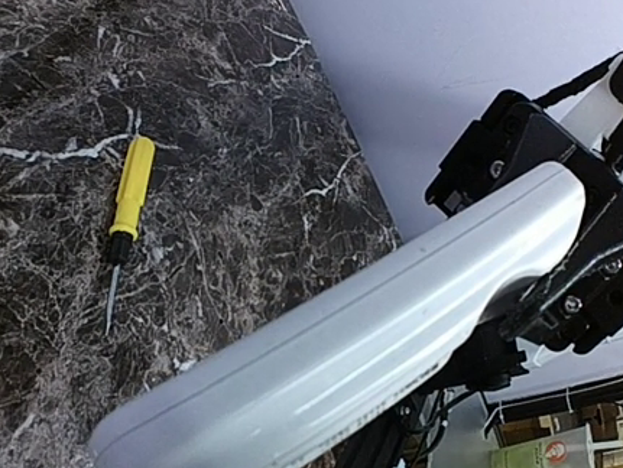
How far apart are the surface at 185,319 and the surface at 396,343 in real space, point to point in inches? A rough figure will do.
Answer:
Approx. 11 inches.
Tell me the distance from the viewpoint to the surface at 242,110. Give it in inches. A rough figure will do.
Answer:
Approx. 19 inches.
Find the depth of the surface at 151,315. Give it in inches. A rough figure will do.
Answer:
Approx. 12 inches.
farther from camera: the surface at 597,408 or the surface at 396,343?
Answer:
The surface at 597,408.
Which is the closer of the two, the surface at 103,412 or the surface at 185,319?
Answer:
The surface at 103,412.
